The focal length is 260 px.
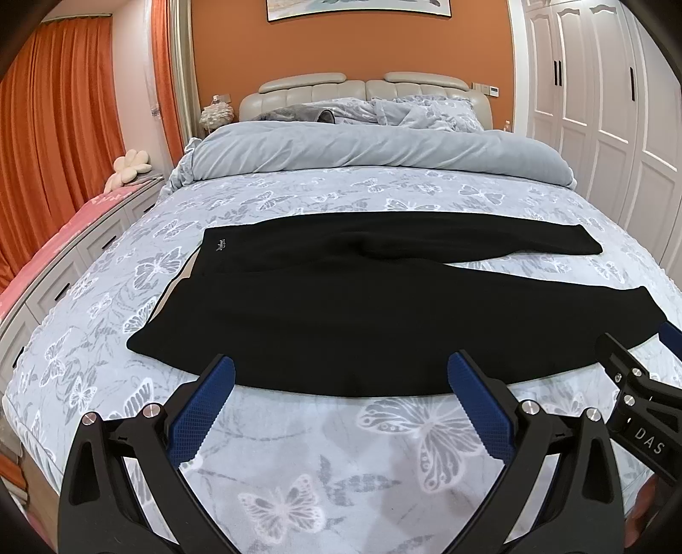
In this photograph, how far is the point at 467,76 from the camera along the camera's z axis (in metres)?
1.452

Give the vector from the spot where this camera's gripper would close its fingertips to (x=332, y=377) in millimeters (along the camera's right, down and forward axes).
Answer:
(-6, 64, 114)

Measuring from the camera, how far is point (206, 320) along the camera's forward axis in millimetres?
309

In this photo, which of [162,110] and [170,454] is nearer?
[170,454]

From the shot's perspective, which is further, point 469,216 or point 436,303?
point 469,216

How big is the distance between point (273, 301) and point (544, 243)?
0.504 m

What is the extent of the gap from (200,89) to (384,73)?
62.21 inches

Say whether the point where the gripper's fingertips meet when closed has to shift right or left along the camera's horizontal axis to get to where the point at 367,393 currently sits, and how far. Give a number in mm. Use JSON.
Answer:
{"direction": "right", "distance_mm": 27}

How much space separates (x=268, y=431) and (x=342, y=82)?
1.978m

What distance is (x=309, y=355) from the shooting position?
266 mm

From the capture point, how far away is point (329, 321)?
300mm

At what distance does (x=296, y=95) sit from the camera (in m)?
1.478

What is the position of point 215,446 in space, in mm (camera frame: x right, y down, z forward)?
(-117, 160, 189)

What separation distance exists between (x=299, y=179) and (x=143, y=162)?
1.767 metres

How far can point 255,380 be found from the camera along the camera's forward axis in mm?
246

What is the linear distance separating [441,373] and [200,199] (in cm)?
85.9

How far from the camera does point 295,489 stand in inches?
6.35

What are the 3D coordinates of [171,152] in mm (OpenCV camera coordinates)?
(-1279, -942, 1530)

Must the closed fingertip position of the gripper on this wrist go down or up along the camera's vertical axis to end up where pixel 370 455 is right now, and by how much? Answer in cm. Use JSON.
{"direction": "down", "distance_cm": 11.7}

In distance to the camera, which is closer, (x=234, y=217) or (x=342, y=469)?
(x=342, y=469)

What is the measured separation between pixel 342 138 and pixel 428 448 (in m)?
0.963

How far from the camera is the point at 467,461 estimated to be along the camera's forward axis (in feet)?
0.538

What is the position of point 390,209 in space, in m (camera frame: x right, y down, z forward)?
(0.114, -0.150, 0.563)

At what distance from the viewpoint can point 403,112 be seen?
1127 mm

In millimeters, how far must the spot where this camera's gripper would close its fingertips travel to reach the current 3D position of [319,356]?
143

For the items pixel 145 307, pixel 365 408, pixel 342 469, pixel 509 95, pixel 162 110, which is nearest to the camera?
pixel 342 469

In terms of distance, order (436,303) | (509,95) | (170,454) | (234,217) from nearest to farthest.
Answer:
1. (170,454)
2. (436,303)
3. (234,217)
4. (509,95)
